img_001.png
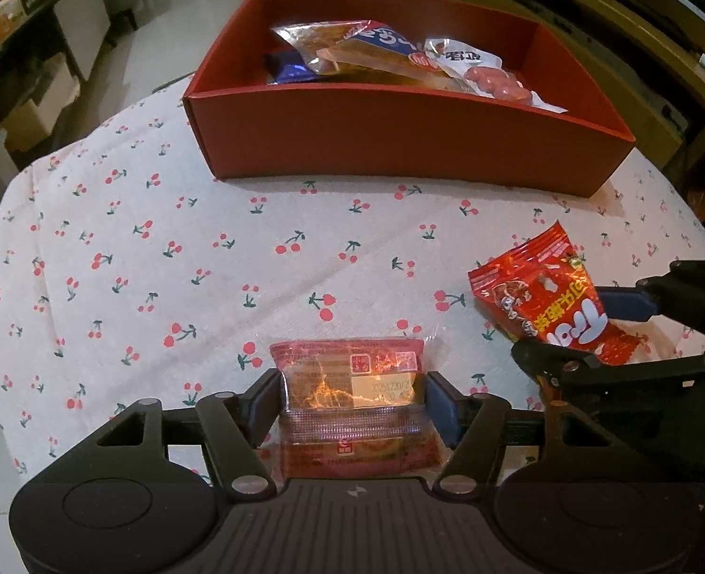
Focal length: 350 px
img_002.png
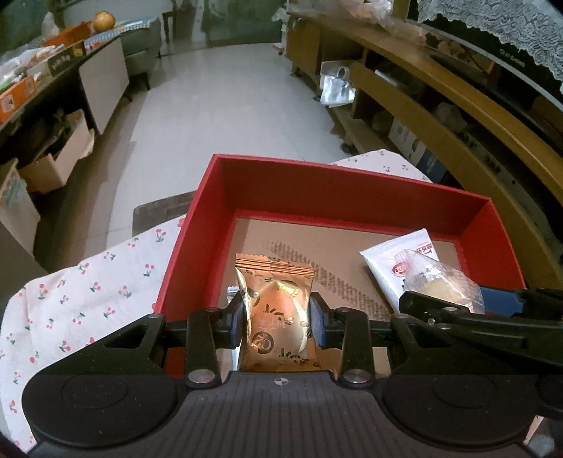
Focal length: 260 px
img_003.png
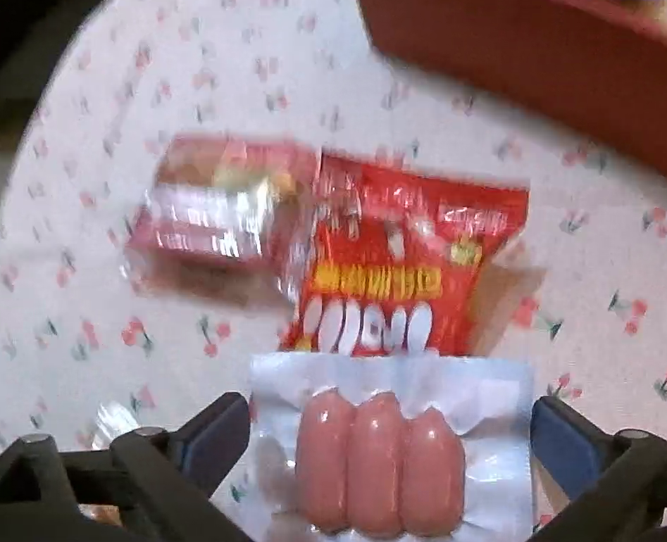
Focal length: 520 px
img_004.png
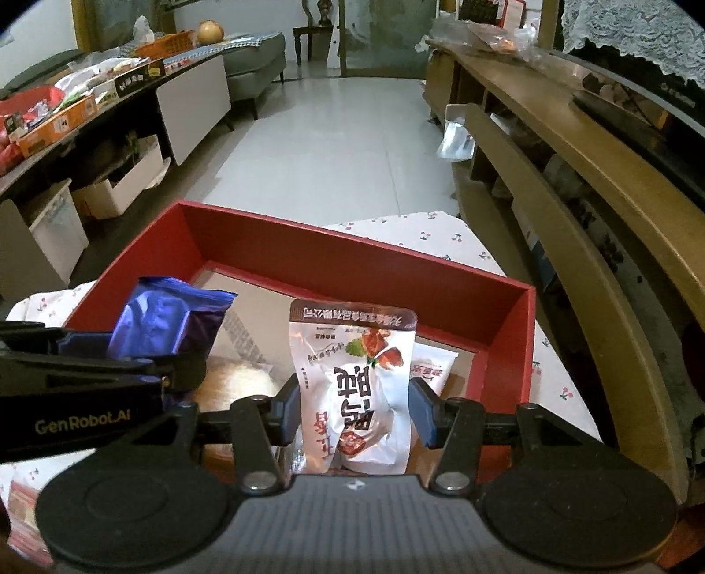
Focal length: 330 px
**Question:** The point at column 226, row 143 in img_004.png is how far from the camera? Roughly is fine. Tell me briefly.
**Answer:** Depth: 1169 mm.

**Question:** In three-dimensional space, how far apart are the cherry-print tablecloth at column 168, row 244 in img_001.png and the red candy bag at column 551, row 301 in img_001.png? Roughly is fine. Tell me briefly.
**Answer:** 218 mm

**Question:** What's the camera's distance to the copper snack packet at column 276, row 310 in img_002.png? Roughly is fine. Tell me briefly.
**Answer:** It's roughly 131 mm from the lens.

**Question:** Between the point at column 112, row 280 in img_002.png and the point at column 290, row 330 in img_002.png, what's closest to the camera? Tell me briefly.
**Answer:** The point at column 290, row 330 in img_002.png is closest.

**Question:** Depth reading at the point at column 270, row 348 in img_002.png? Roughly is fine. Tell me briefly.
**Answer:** 121 mm.

